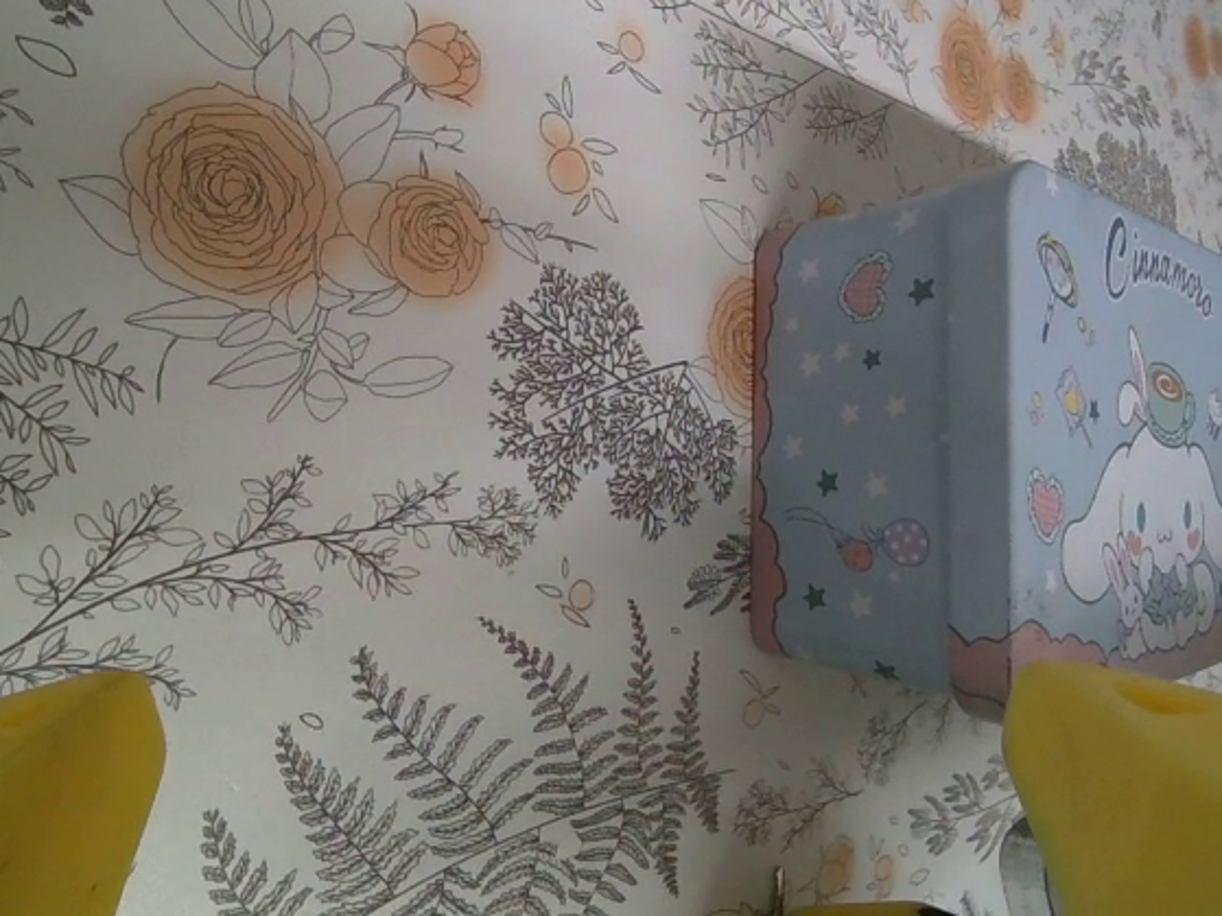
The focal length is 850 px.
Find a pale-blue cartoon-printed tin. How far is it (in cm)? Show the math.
Pixel: (995, 436)
Edges: (1004, 169), (1004, 705)
Size in the image = 705 - 169 = 536 px
Physical size: about 11.7 cm
Distance = focal length * physical size / size in the image = 850 * 11.7 / 536 = 18.6 cm
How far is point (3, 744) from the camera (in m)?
0.07
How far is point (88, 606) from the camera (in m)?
0.14
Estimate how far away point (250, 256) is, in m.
0.16
